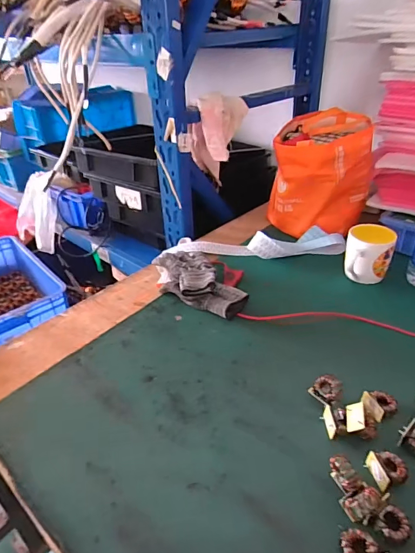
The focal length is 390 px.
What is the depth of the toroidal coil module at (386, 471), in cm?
43.1
